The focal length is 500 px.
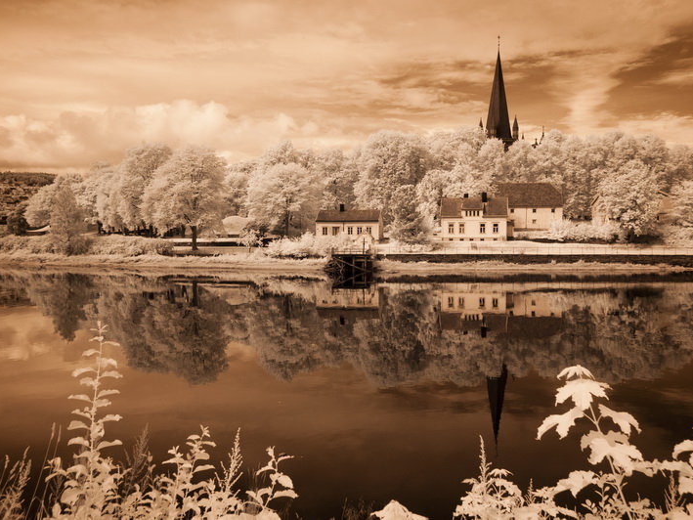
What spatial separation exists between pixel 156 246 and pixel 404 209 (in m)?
28.3

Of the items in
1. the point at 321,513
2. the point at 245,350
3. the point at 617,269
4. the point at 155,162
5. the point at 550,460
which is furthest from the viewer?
the point at 155,162

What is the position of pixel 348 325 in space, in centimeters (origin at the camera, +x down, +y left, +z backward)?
(350, -11, -2633)

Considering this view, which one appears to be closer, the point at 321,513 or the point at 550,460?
the point at 321,513

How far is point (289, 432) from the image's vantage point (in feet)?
43.2

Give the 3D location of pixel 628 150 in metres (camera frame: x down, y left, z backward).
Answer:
(-16.56, -42.40, -73.96)

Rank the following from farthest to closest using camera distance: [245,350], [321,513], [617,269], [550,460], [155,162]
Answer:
[155,162] → [617,269] → [245,350] → [550,460] → [321,513]

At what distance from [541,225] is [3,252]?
66530 mm

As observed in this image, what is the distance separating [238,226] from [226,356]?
58321 mm

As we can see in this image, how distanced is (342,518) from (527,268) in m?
42.6

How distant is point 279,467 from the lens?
11.2 metres

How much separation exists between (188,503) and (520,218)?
6443 cm

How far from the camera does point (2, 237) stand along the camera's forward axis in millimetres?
70237

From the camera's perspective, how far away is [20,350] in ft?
70.0

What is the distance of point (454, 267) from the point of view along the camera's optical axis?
48.5 meters

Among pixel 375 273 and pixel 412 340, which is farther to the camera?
pixel 375 273

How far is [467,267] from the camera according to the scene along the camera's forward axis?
48.4 m

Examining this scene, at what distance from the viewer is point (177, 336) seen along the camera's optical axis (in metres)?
24.0

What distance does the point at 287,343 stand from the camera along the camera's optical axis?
74.7 feet

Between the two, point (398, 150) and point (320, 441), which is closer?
point (320, 441)

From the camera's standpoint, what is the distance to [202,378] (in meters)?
17.9

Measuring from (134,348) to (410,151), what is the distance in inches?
2124

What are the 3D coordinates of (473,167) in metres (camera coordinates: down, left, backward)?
(-13.18, -18.14, -70.48)
